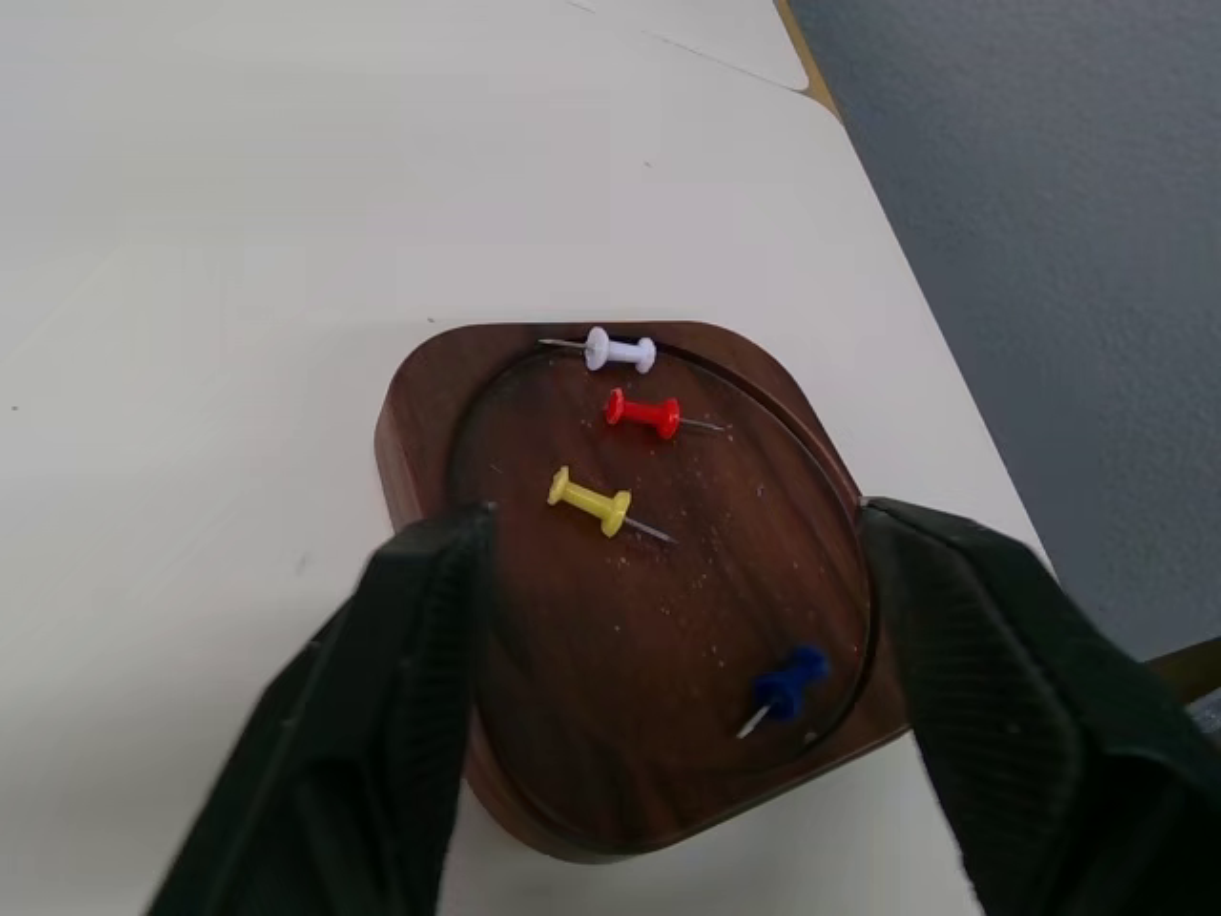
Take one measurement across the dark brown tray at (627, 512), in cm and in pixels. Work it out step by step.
Physical size ~ 10.5 cm
Endpoints: (572, 323), (719, 823)
Size in the image = sqrt((719 - 572)**2 + (823 - 323)**2) = 521 px
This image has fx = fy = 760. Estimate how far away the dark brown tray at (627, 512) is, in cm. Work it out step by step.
Distance = focal length * physical size / size in the image = 760 * 10.5 / 521 = 15.3 cm
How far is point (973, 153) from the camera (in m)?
0.463
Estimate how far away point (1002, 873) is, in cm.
6.8
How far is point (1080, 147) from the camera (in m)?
0.417
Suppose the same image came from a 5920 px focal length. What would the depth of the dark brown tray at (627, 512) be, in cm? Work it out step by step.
Distance = focal length * physical size / size in the image = 5920 * 10.5 / 521 = 119.3 cm
